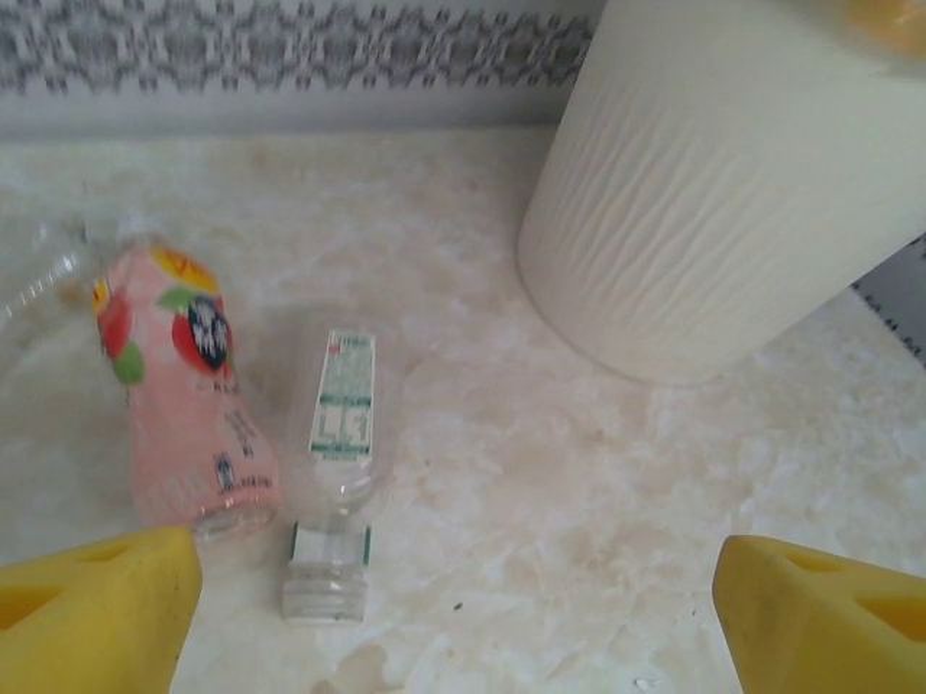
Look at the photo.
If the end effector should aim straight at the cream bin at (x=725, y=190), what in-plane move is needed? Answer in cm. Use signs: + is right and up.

[14.0, 1.8]

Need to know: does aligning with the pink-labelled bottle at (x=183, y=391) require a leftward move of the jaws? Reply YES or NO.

YES

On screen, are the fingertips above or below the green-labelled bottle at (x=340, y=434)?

below

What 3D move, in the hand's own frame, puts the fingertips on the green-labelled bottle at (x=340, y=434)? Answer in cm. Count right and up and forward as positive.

[-6.0, -9.4, 17.4]

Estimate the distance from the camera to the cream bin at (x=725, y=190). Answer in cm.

29.6

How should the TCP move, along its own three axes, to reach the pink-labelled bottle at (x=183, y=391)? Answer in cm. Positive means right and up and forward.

[-13.5, -6.8, 17.2]

